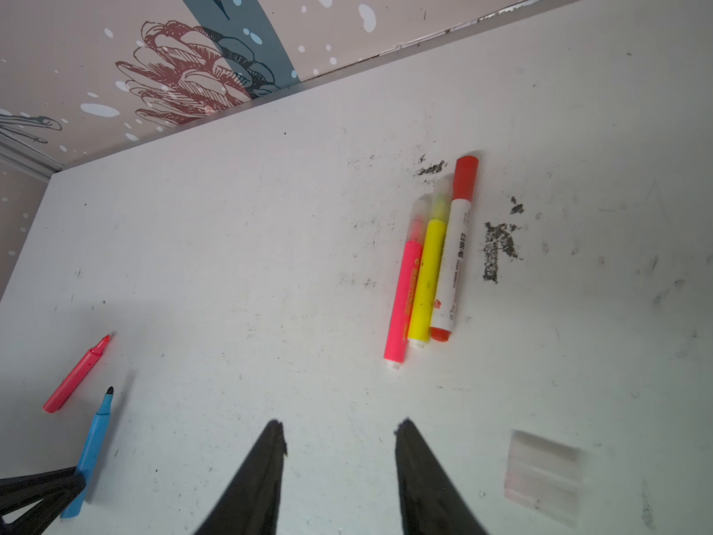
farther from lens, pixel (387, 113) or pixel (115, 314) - Pixel (115, 314).
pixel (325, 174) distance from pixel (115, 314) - 0.33 m.
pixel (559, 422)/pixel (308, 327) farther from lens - Pixel (308, 327).
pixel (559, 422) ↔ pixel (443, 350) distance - 0.08 m.
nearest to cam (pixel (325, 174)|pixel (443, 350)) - Pixel (443, 350).
